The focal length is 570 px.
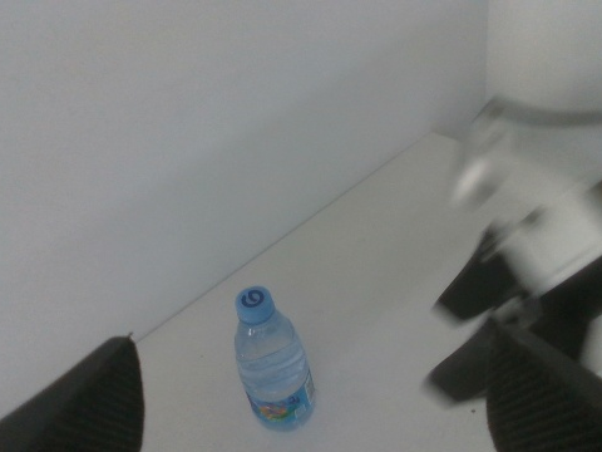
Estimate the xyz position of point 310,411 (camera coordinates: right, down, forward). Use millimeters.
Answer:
(9, 183, 560)

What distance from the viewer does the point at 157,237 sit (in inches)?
24.83

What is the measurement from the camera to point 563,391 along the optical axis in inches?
3.48

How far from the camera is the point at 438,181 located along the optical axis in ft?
2.619

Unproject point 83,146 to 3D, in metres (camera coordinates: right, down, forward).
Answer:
(-0.200, -0.073, 0.524)

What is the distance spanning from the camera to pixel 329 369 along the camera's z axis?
606 millimetres

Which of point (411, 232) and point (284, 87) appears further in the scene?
point (411, 232)

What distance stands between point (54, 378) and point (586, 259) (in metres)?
0.557

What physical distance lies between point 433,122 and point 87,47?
562 millimetres

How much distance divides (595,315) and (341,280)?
1.430 ft

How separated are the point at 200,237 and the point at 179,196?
68 mm

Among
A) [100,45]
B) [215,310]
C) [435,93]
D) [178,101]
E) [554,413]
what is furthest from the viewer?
[435,93]

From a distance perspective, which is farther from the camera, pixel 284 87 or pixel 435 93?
pixel 435 93

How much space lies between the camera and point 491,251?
332 millimetres

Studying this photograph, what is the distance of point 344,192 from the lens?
82.1 cm

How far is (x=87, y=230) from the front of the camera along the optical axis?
56.6 centimetres

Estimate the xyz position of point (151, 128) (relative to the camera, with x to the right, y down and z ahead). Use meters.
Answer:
(-0.148, -0.096, 0.564)

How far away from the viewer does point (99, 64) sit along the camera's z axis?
0.502 m

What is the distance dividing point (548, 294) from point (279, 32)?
0.444 meters

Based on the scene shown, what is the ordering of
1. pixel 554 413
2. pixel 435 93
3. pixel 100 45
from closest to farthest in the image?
pixel 554 413 → pixel 100 45 → pixel 435 93

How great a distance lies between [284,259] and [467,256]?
23.2 cm

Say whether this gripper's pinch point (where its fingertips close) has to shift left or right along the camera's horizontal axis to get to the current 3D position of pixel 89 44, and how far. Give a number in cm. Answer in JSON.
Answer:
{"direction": "left", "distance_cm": 18.4}

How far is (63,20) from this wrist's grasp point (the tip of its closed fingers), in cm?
44.4

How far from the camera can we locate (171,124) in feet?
1.894

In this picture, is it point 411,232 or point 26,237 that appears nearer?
point 26,237

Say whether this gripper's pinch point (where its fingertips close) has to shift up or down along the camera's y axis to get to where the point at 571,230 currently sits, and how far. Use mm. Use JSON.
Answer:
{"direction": "up", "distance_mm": 27}

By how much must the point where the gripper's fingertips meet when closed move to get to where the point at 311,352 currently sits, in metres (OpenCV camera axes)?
(0.008, 0.111, 0.509)
